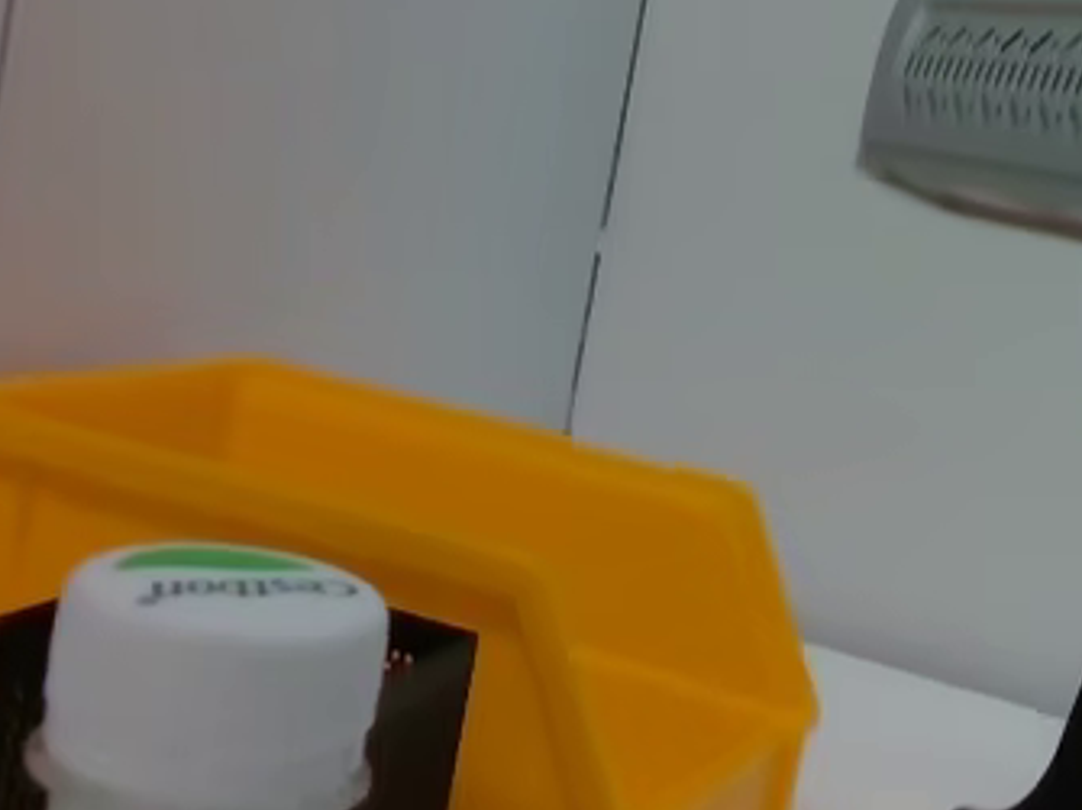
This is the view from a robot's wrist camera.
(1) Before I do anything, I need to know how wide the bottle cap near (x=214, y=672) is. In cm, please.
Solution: 3.1 cm
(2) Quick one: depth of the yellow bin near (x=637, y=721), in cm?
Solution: 59.5 cm
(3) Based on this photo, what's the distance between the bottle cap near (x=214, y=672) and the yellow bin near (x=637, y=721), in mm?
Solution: 425 mm
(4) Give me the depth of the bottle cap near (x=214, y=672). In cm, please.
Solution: 18.4 cm
